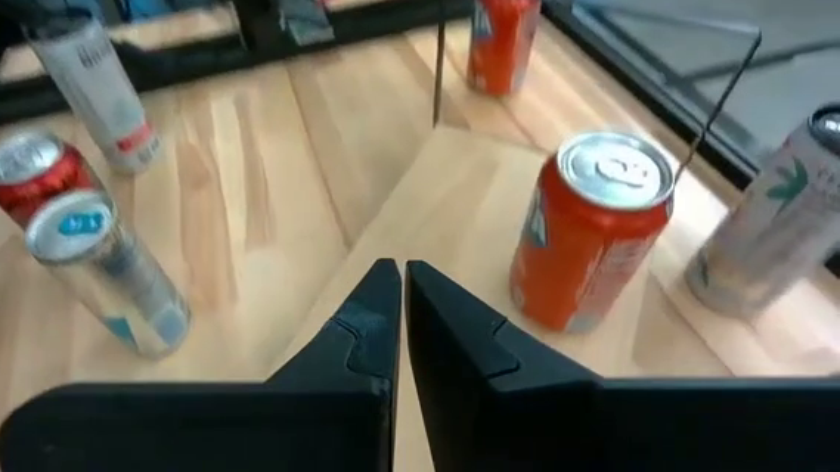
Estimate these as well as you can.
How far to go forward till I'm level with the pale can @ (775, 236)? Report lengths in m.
0.171
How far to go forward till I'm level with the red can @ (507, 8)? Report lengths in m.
0.404
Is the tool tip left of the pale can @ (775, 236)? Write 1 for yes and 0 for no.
1
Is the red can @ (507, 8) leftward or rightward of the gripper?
right
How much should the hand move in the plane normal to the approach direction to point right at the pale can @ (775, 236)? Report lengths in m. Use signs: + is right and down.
0.241, 0.065
